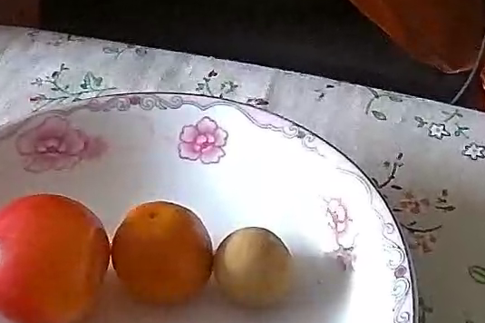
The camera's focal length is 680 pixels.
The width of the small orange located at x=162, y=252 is 3.2 cm.
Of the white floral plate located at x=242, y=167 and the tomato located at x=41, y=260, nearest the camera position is the tomato.
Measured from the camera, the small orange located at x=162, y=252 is 20.8 cm away.
